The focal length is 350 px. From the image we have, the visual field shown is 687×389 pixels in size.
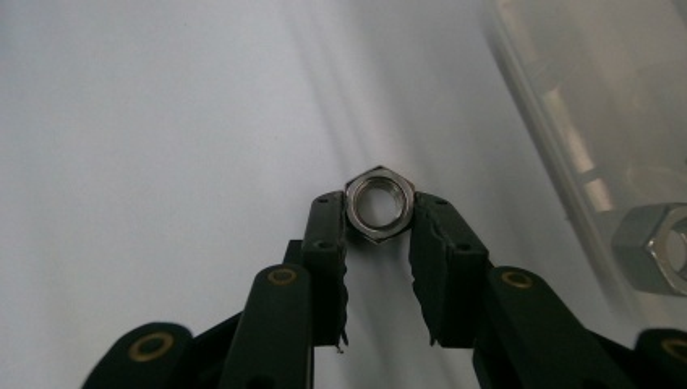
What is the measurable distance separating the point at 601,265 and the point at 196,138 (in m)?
0.140

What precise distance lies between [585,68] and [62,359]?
7.80 inches

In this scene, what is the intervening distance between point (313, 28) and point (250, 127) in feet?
0.140

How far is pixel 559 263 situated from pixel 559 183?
26 millimetres

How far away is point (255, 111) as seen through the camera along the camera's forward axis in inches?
4.80

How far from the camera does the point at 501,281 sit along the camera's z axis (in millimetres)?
64

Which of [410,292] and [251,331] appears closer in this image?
[251,331]

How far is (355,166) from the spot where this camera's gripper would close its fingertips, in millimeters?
18

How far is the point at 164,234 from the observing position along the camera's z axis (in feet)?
0.380

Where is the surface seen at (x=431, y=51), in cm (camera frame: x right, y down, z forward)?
(3.1, -5.0, 12.4)

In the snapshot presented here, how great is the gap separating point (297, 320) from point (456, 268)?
3.2cm

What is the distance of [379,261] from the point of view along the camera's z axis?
0.112m

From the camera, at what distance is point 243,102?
0.122 m

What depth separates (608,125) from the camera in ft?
0.388

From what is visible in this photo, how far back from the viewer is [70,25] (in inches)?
5.05

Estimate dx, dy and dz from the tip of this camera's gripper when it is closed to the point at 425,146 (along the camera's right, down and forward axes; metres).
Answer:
(0.019, -0.023, 0.006)

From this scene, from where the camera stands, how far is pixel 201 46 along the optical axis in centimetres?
12.6

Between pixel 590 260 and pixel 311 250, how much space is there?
96mm

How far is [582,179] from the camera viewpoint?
0.116 m

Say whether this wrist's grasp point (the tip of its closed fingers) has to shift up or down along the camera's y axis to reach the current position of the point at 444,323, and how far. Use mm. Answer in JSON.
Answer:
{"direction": "down", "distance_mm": 19}

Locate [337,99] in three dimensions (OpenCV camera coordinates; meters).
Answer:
(-0.002, -0.033, 0.122)

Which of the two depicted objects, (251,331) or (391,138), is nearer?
(251,331)

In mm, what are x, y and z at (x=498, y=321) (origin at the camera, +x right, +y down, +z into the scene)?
(26, 21, 58)

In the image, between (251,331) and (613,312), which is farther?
(613,312)

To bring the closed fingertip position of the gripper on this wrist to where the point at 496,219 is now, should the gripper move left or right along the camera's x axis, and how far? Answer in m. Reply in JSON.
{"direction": "right", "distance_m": 0.041}
